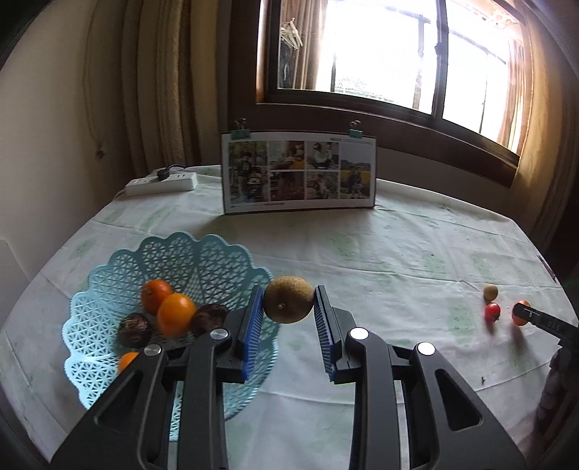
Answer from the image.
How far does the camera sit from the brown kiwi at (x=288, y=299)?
4.3 in
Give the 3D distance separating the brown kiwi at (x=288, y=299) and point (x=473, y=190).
39.2 in
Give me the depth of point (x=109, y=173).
24.2 in
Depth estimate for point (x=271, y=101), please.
30.5 in
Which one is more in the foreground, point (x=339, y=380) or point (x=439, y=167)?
point (x=339, y=380)
